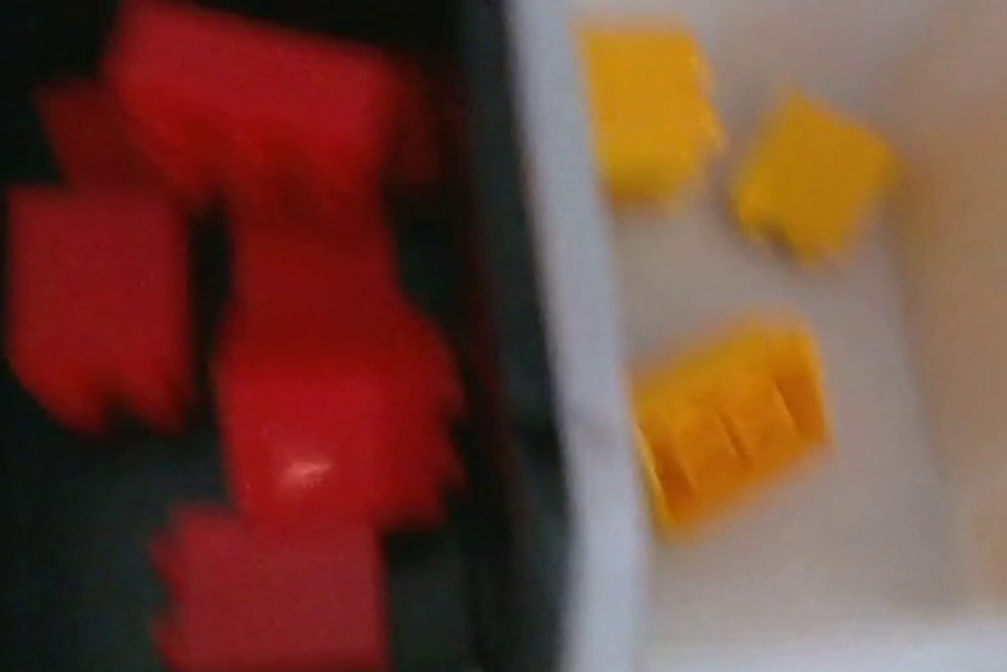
Input: The yellow brick near [817, 171]: how wide (cm)? Roughly is fine. Spell it out.
Output: three centimetres
Input: Could you tell me how far apart the glossy yellow-orange brick near [646, 70] and the yellow brick near [817, 171] really are (cm)? Roughly is fine. Spell it out.
Output: five centimetres
